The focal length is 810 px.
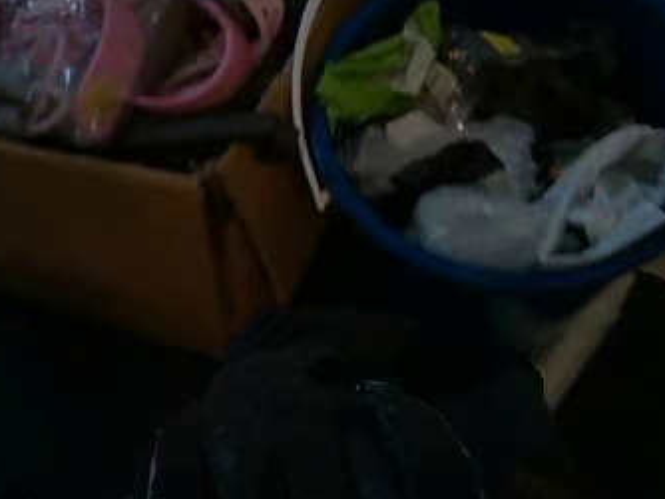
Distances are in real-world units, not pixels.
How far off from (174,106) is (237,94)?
51 mm

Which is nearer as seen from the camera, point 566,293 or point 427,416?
point 427,416

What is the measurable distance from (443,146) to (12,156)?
317 millimetres

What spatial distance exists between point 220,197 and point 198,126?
5.5 centimetres

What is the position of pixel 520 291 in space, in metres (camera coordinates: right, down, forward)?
(0.122, 0.029, 0.554)

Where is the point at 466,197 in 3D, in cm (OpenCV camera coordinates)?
(9.3, -3.6, 59.4)

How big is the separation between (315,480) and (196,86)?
0.569m

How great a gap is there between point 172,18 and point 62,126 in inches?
4.66

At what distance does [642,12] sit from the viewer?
2.092 feet

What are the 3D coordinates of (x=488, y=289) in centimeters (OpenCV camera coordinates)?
(10.2, 2.8, 55.6)

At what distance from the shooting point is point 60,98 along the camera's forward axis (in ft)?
1.937

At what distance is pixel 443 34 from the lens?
2.114 feet

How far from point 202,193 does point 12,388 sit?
1.325ft

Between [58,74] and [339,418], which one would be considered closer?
[339,418]

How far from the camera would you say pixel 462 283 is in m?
0.566

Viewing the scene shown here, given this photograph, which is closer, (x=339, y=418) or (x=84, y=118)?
(x=339, y=418)

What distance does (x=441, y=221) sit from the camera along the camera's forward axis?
1.934ft

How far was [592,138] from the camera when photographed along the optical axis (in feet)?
2.042

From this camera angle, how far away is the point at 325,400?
9.3cm

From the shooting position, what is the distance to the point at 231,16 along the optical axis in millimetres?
623

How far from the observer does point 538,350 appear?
0.726 metres
